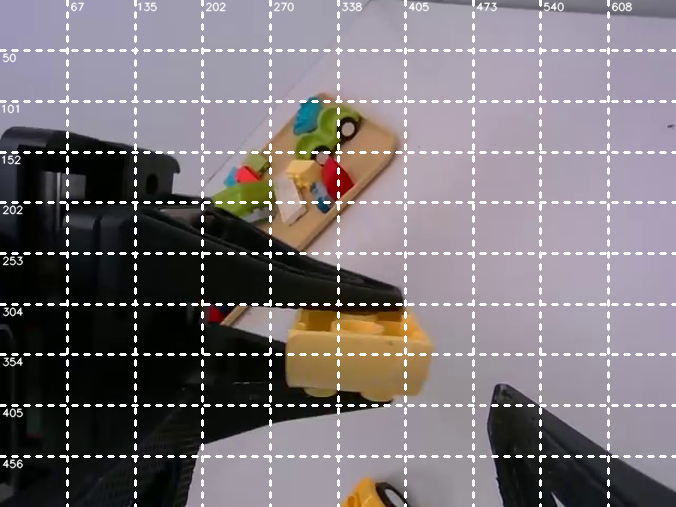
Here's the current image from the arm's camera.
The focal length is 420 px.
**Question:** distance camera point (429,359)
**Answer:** 4 inches

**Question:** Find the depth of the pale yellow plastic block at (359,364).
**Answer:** 4 inches

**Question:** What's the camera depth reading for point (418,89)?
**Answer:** 20 inches

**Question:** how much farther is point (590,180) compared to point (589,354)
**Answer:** 2 inches

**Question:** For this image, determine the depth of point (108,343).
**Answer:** 4 inches

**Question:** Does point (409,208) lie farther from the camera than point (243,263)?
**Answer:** yes

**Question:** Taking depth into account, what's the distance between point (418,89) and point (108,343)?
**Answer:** 19 inches

